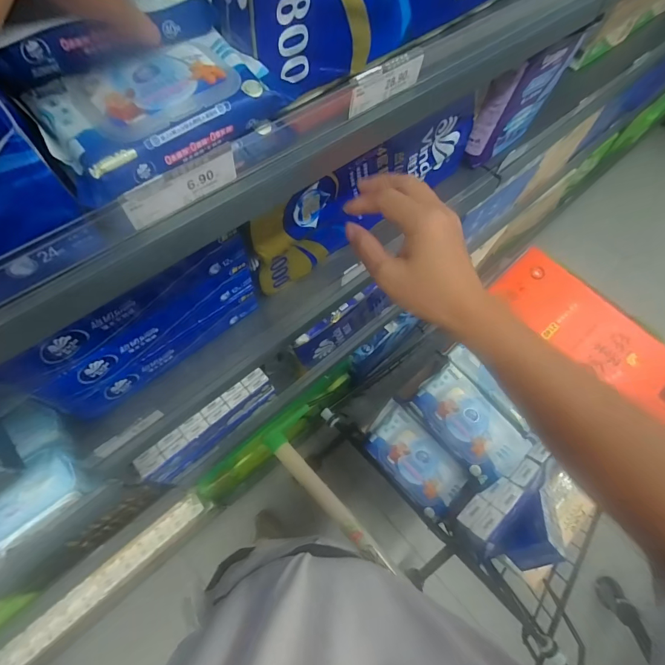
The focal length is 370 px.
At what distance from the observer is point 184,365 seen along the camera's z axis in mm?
632

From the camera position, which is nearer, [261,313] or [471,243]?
[261,313]

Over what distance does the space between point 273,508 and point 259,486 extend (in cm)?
8.9

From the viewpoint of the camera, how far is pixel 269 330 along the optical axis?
69.9 cm

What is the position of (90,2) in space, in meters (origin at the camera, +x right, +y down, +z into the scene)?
(-0.143, -0.195, 0.218)

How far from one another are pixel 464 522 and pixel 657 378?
36.3 centimetres

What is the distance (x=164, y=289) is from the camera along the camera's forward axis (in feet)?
1.573

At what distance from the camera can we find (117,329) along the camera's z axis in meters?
0.469

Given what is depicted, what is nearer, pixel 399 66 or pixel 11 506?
pixel 399 66

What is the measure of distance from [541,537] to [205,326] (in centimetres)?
60.3

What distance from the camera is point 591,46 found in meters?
1.113

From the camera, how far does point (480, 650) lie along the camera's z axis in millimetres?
289

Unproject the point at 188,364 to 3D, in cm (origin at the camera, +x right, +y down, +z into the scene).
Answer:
(-24.8, 5.6, 63.9)

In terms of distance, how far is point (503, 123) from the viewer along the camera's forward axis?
2.667 ft

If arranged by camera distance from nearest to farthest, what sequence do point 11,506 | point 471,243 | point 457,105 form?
point 11,506 → point 457,105 → point 471,243

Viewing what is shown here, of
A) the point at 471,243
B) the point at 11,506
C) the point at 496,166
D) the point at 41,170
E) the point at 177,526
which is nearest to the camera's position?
the point at 41,170

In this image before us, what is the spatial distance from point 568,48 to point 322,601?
3.280 feet

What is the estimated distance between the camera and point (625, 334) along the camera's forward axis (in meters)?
0.592

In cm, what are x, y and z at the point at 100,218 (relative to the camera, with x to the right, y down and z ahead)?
(-17.5, -8.6, 27.7)

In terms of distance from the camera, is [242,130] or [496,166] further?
[496,166]

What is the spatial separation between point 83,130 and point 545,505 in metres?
0.737

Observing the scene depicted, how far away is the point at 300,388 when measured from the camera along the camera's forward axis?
0.990m

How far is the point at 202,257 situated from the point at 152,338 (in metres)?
0.145
